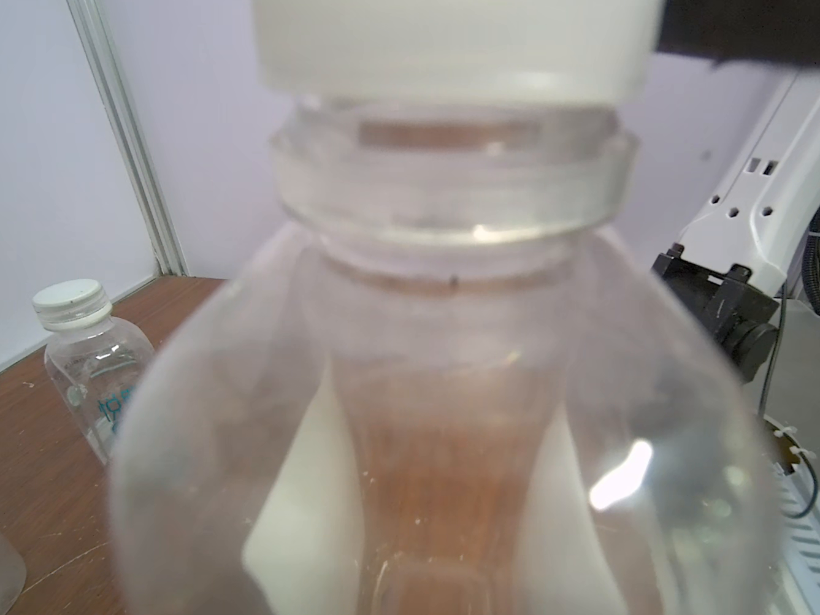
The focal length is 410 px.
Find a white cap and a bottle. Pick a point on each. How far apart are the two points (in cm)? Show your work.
White cap: at (72, 305), depth ≈ 26.2 cm
Bottle: at (100, 351), depth ≈ 28.0 cm
Gap across the image ≈ 2.8 cm
Depth gap = 28.0 − 26.2 = 1.8 cm
Distance = √(gap across the image² + depth gap²) = √(2.8² + 1.8²) = 3.3 cm
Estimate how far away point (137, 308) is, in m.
0.621
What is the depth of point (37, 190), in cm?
52.3
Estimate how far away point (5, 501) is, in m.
0.343
